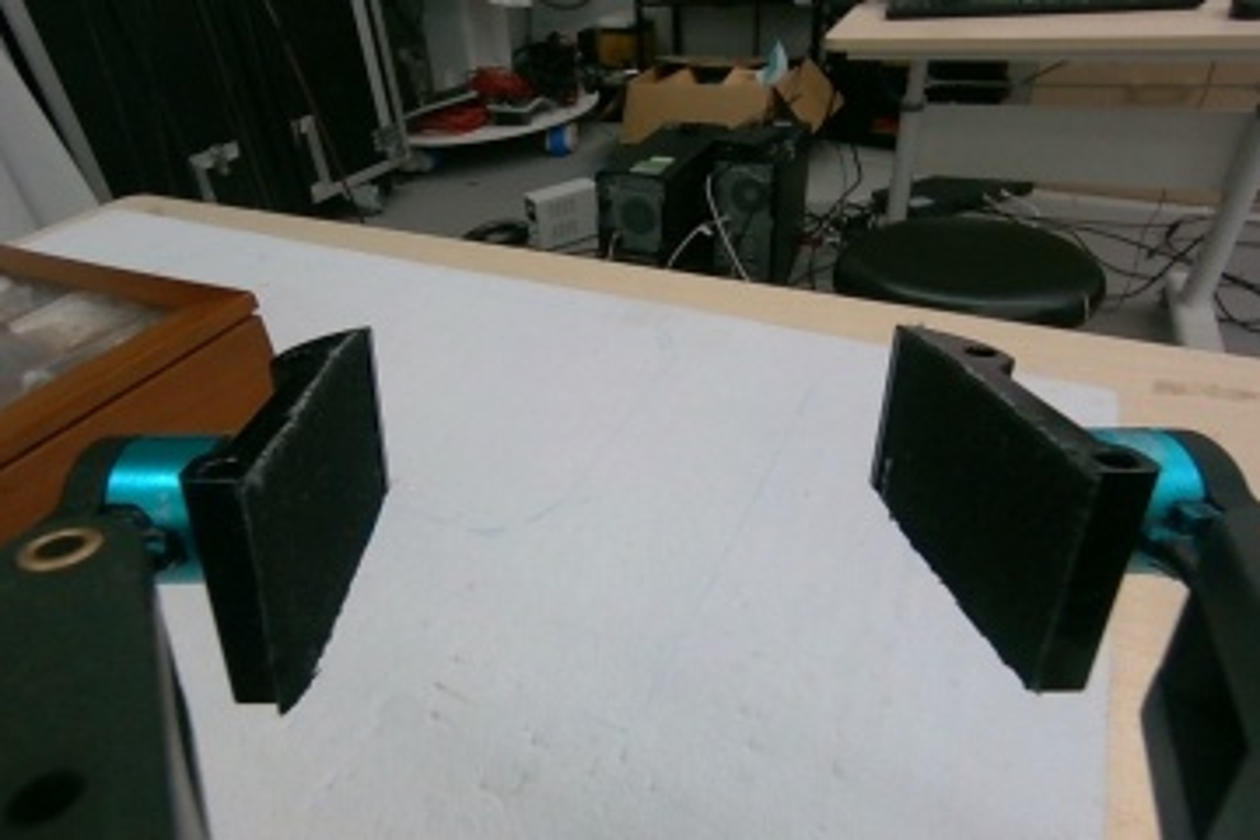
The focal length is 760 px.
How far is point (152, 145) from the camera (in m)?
1.578
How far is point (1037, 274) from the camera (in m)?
0.903
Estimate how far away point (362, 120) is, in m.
2.594
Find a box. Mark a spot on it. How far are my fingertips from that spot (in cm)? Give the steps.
Where the fingertips would meet: at (630, 463), depth ≈ 11.2 cm
Box: at (712, 92), depth ≈ 260.8 cm
Forward = object depth − fingertip depth = 260.8 − 11.2 = 249.6 cm
Right of the fingertips ≈ 47.9 cm
Down from the fingertips ≈ -112.6 cm
Straight-line distance = √(forward² + right² + down²) = √(249.6² + 47.9² + (-112.6)²) = 278.0 cm
